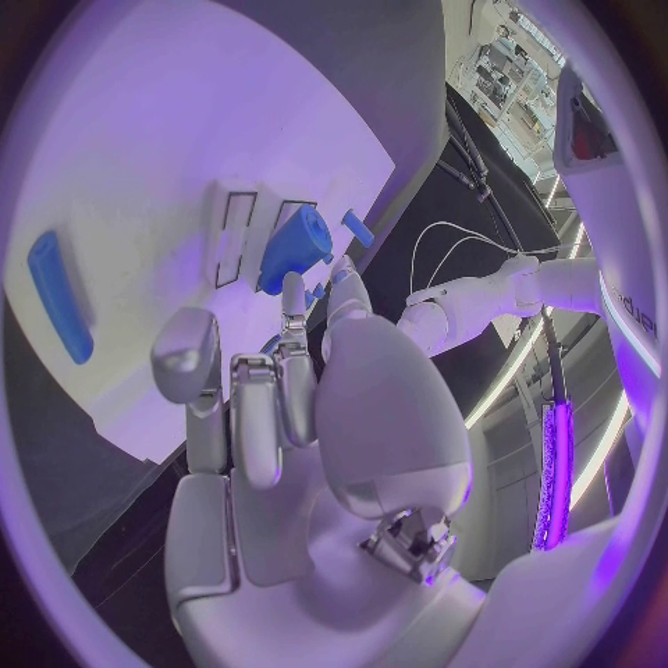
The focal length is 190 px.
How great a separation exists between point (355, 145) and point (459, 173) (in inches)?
24.53

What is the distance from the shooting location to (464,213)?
52.2cm

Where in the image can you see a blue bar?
(59, 294)

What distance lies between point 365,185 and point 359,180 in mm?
27

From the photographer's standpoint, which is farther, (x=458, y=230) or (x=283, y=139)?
(x=458, y=230)

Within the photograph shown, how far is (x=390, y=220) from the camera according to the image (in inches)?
19.97

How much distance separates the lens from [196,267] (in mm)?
96

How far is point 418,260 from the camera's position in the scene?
0.665m

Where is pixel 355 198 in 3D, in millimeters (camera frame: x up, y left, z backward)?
(137, -35, -212)

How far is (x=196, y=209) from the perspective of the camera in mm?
73

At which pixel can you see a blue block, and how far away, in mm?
(295,247), 114 mm

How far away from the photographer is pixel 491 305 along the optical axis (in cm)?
30.5

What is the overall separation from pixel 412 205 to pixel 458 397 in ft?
3.045

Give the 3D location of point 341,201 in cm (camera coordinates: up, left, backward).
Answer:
(11.8, -1.5, -18.8)

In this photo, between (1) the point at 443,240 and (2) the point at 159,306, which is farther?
(1) the point at 443,240

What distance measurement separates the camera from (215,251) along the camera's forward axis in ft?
0.300

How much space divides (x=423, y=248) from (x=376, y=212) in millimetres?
418

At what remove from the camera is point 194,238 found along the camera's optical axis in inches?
3.22

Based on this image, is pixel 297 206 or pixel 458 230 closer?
pixel 297 206
